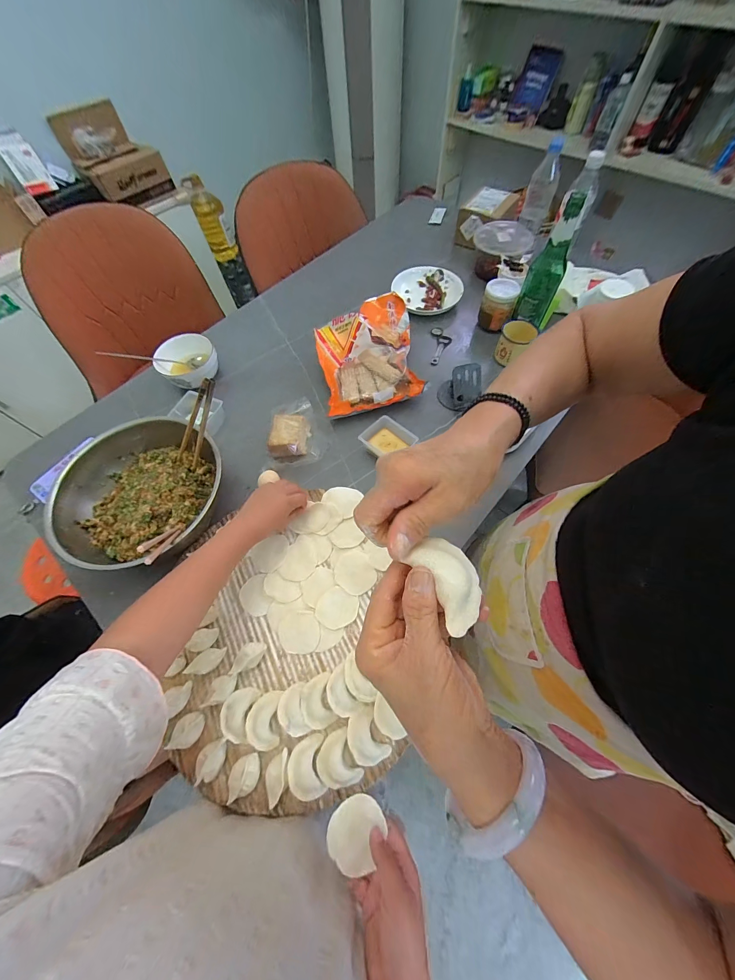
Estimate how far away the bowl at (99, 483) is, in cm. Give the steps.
Edge pixels: (50, 494), (217, 494)
Actual span ≈ 28.3 cm
Apparent span = 217 - 50 = 167 px
Focal length ≈ 320 px
Depth = focal length × actual span / apparent span = 320 × 28.3 / 167 = 54.2 cm
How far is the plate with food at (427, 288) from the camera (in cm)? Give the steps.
Edge pixels: (390, 290), (464, 290)
Actual span ≈ 18.8 cm
Apparent span = 464 - 390 = 74 px
Depth = focal length × actual span / apparent span = 320 × 18.8 / 74 = 81.3 cm
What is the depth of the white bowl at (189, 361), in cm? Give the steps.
Edge pixels: (152, 361), (218, 361)
Actual span ≈ 14.5 cm
Apparent span = 218 - 152 = 66 px
Depth = focal length × actual span / apparent span = 320 × 14.5 / 66 = 70.3 cm
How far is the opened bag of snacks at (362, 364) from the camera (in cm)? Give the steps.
Edge pixels: (366, 300), (391, 405)
Actual span ≈ 23.1 cm
Apparent span = √((391 - 366)² + (405 - 300)²) = 108 px
Depth = focal length × actual span / apparent span = 320 × 23.1 / 108 = 68.4 cm
